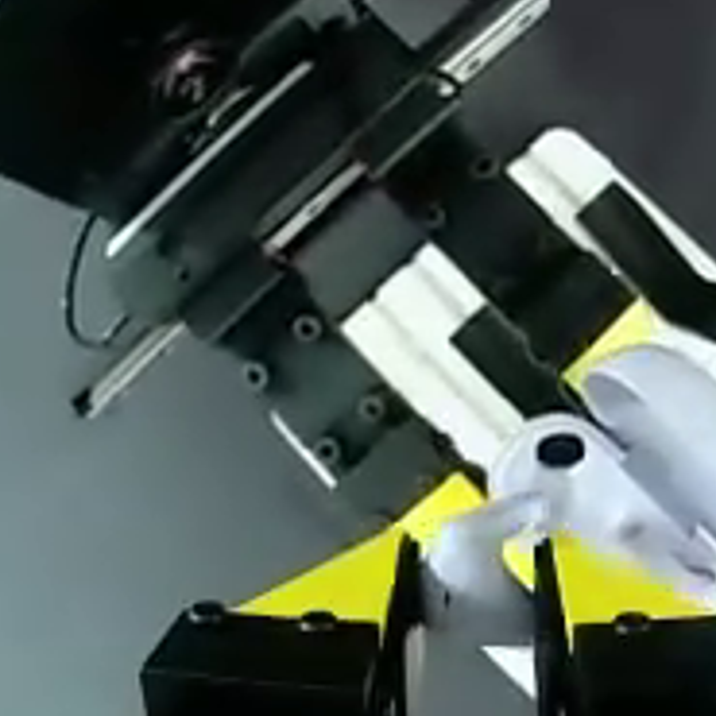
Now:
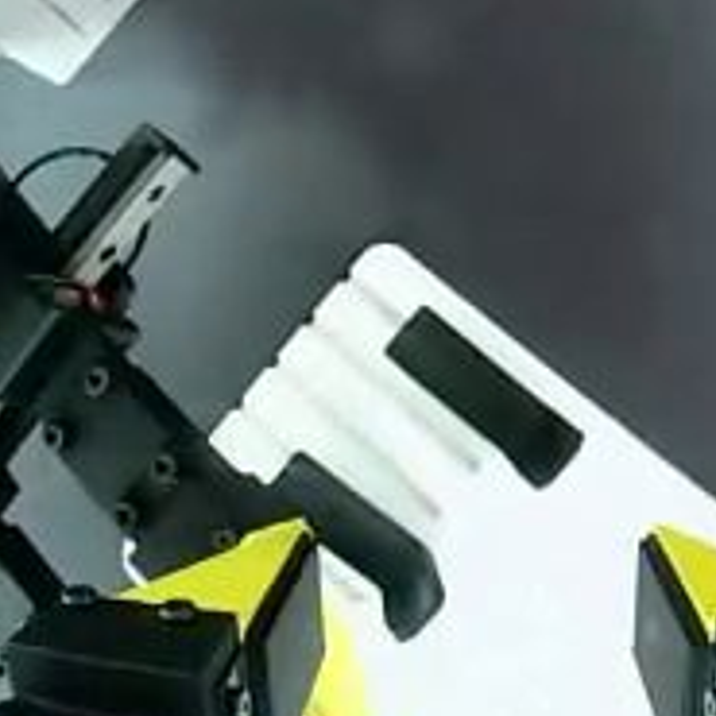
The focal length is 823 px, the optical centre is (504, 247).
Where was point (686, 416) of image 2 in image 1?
out of view
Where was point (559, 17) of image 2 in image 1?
out of view
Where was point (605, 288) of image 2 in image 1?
out of view
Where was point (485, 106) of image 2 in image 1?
[654, 23]
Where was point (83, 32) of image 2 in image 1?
out of view
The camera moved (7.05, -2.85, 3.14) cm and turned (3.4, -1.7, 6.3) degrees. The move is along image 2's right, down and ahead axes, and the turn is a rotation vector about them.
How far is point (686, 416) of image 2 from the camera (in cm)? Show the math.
Same point in image 1: out of view, so can't triangulate
Depth: about 26.1 cm
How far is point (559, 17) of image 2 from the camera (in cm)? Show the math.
Same point in image 1: out of view, so can't triangulate
Depth: about 31.2 cm
